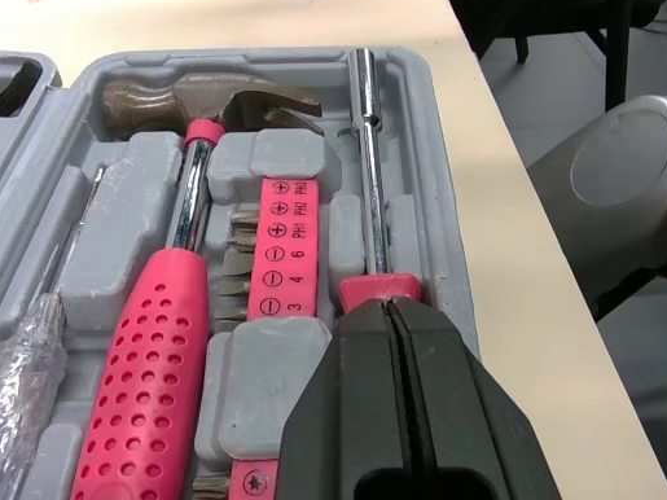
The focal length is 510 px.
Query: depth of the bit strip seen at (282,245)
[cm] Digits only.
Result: 12.0
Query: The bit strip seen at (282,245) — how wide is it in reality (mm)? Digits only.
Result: 14
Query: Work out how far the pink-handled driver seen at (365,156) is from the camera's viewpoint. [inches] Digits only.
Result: 5.5
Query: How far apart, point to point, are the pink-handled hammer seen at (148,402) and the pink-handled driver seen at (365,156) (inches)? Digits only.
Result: 3.2
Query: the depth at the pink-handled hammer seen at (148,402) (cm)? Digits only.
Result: 9.9
